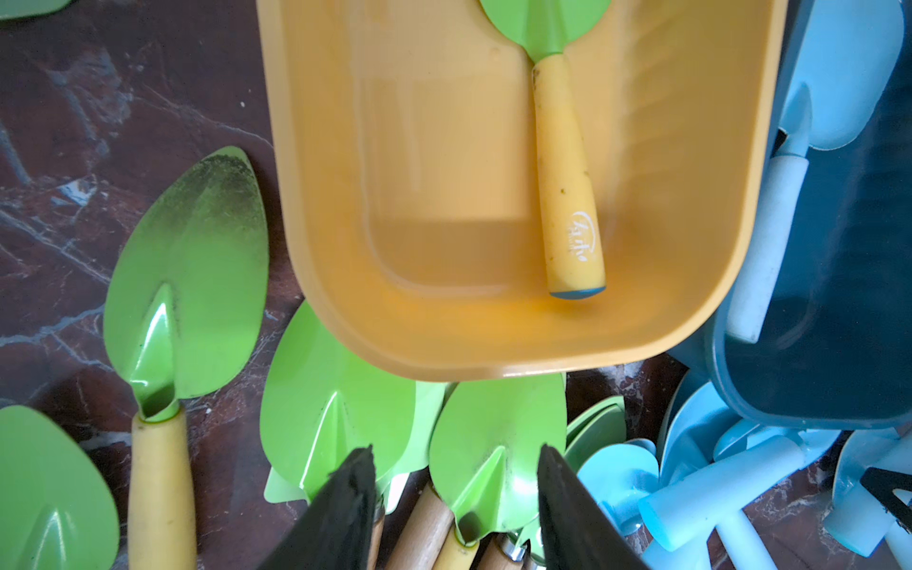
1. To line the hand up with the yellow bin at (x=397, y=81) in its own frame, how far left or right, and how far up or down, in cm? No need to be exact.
Go 3 cm to the left and 10 cm up.
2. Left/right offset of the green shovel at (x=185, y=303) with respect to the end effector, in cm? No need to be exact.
From here, 11 cm to the left.
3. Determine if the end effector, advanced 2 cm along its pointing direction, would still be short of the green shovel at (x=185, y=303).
Yes.
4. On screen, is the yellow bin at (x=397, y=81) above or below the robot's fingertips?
The yellow bin at (x=397, y=81) appears above the robot's fingertips in the picture.
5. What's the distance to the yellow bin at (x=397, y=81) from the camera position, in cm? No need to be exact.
It's 15 cm away.
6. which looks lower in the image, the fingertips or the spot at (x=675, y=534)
In the image, the spot at (x=675, y=534) appears lower than the fingertips.
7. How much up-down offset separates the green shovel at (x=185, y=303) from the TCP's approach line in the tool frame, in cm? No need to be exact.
2 cm up in the wrist view.
